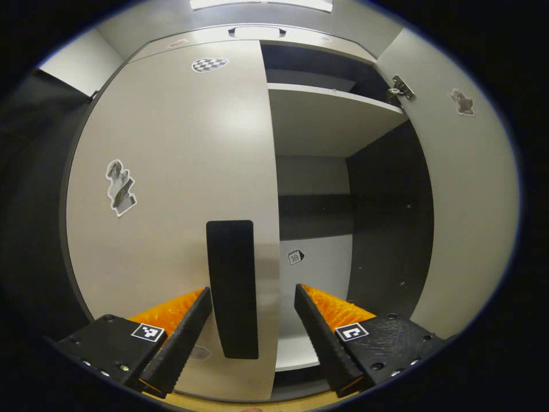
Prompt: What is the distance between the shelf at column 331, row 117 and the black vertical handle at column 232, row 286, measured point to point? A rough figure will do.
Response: It comes to 0.30 m.

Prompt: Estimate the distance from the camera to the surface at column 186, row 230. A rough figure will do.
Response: That's 0.14 m.

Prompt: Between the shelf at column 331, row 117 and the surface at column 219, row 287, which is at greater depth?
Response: I think the shelf at column 331, row 117.

